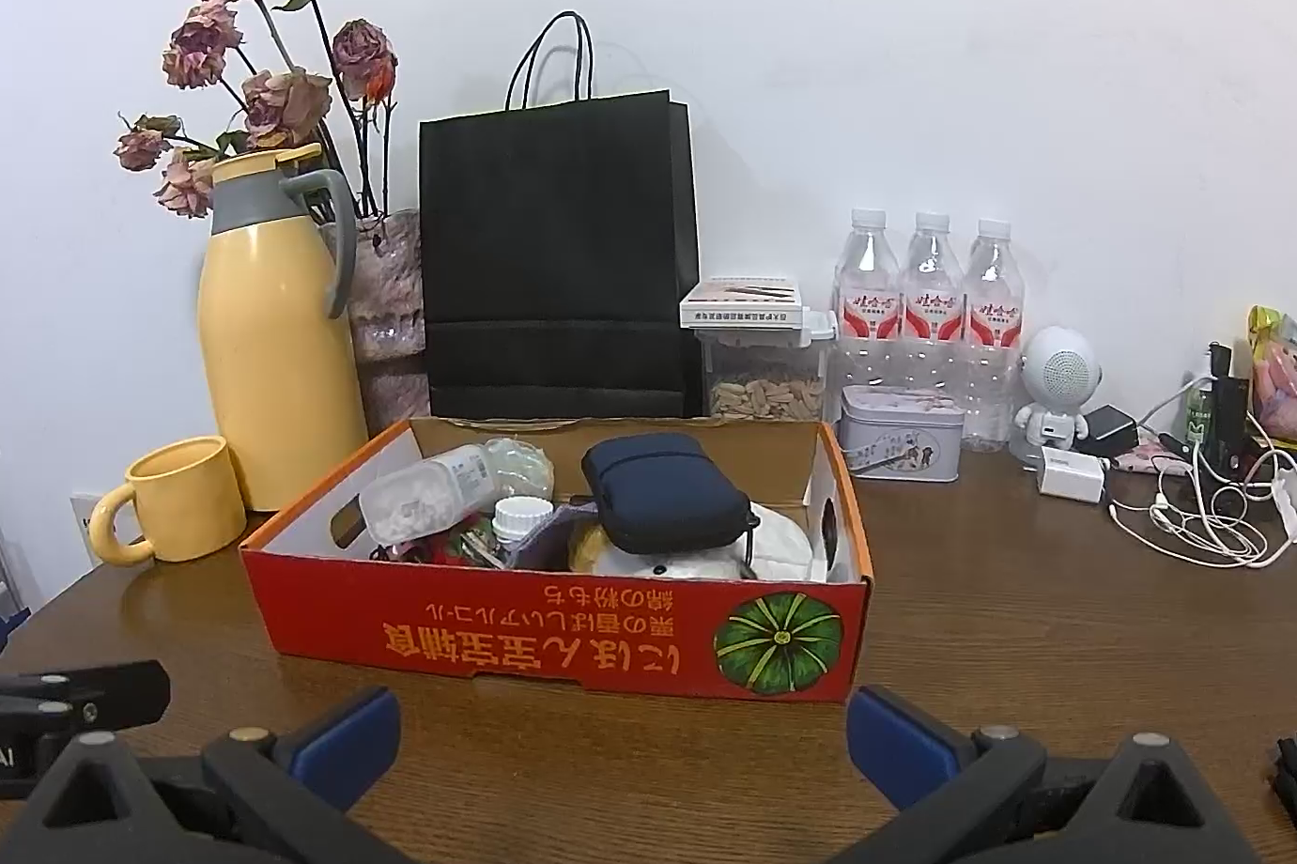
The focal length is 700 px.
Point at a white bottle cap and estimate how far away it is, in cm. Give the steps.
Pixel: (516, 508)
Endpoints: (494, 535), (537, 498)
Size in the image = sqrt((537 - 494)^2 + (535 - 498)^2) = 57 px
Physical size ≈ 3.7 cm
Depth = focal length * physical size / size in the image = 700 * 3.7 / 57 = 45.4 cm
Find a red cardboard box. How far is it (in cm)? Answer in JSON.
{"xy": [640, 636], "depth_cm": 32.1}
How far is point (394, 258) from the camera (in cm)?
61.9
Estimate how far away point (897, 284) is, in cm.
59.0
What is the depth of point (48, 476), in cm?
107.6
